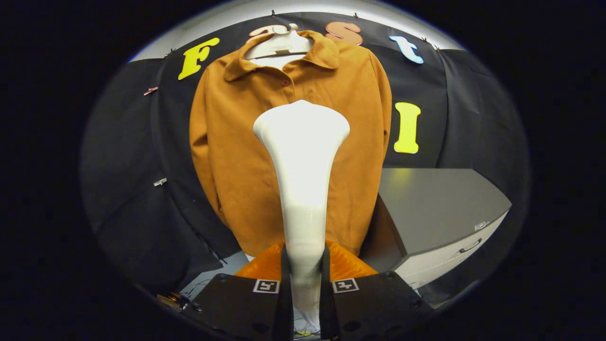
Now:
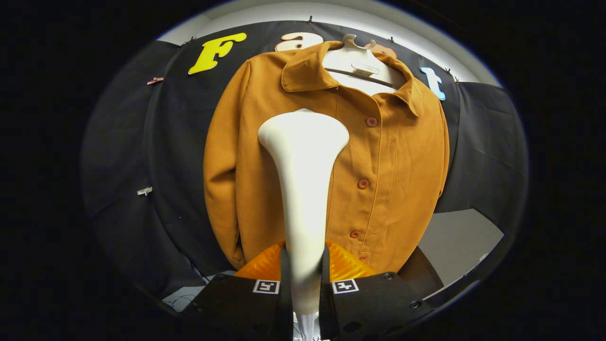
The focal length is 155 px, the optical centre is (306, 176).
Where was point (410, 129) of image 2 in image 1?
[327, 79]
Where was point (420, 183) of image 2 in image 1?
[353, 123]
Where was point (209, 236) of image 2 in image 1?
hidden
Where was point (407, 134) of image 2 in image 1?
[325, 83]
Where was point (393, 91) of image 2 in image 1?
[303, 56]
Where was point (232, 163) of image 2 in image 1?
[206, 132]
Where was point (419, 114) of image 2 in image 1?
[333, 66]
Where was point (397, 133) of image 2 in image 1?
[314, 85]
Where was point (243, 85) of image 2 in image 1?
[206, 85]
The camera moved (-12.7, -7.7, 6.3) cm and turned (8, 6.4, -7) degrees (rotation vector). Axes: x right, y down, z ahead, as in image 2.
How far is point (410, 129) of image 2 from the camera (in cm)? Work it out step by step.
In image 1: (327, 79)
Lens distortion: too large to triangulate
Estimated depth: about 18.9 cm
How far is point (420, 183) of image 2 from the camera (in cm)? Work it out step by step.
In image 1: (353, 123)
Lens distortion: too large to triangulate
Estimated depth: about 21.0 cm
